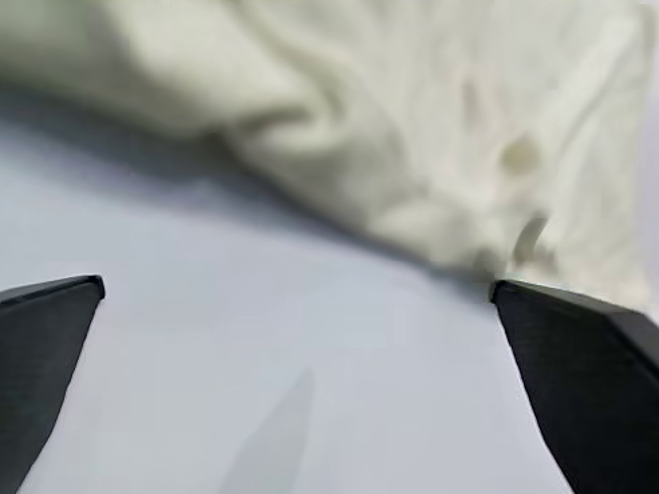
Give me the range from the camera to the rumpled hem located at (343, 94). I need it in cm. Answer in JSON.
=> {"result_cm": 12.6}
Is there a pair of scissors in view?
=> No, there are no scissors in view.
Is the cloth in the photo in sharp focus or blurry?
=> The cloth looks blurry.
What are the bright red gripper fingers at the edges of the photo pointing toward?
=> The gripper fingers are black, not bright red, and they point toward the pale surface and cloth.
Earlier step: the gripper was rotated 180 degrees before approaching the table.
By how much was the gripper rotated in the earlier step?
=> 180 degrees
